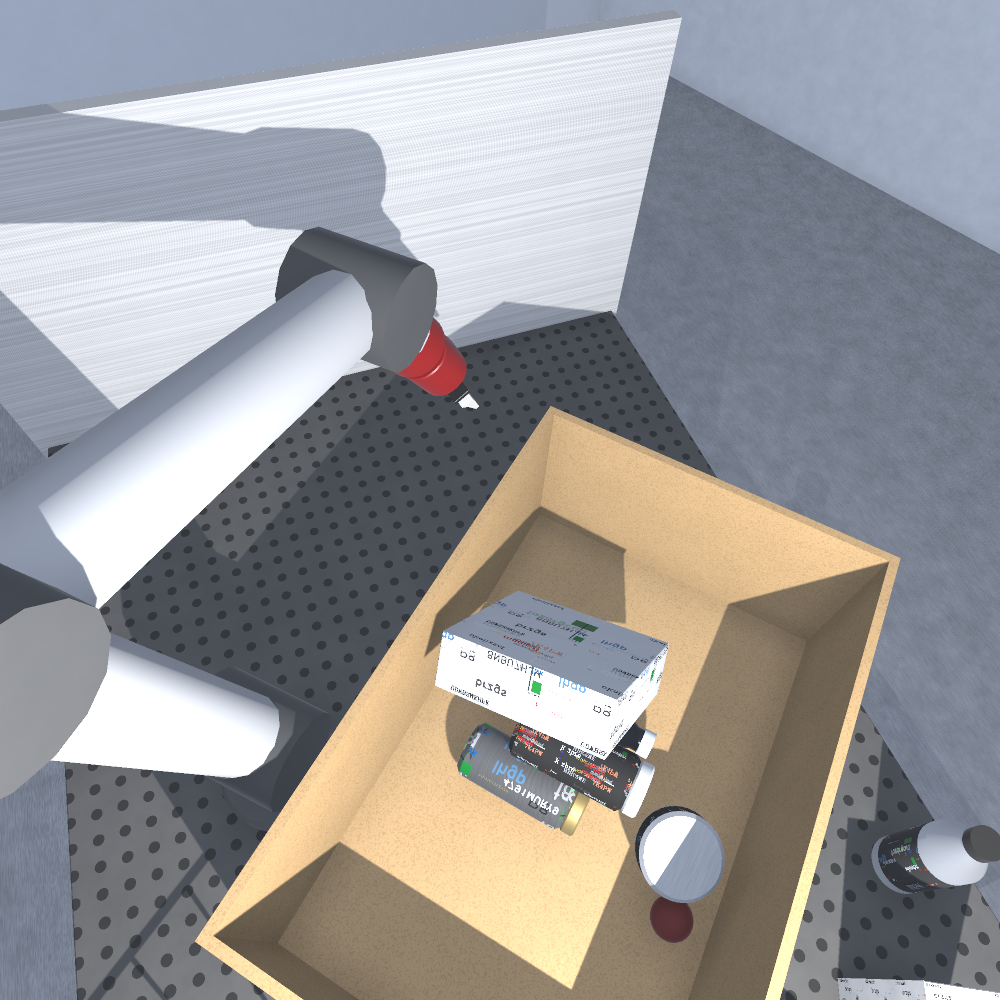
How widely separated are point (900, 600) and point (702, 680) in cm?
117.7

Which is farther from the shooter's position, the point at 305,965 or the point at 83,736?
the point at 305,965

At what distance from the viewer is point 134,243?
2.784ft

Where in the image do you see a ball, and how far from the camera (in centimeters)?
[671, 920], 71.7 centimeters

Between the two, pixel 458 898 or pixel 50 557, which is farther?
pixel 458 898

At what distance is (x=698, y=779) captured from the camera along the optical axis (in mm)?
830

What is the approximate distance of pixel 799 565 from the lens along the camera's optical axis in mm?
818

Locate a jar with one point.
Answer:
(519, 781)

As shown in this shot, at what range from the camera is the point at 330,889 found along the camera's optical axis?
75.8cm

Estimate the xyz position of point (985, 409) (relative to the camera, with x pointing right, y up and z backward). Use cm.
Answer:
(143.3, 26.7, -215.1)

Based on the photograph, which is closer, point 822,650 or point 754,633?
point 822,650

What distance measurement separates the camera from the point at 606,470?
86.2 centimetres

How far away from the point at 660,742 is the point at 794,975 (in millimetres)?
253

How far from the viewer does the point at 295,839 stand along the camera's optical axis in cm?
63.4

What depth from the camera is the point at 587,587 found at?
95.5 centimetres

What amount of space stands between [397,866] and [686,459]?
664 mm

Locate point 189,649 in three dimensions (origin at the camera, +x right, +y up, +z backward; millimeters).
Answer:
(-381, -184, -895)

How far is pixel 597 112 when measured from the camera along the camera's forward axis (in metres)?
0.924

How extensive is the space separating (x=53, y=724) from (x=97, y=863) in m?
0.555
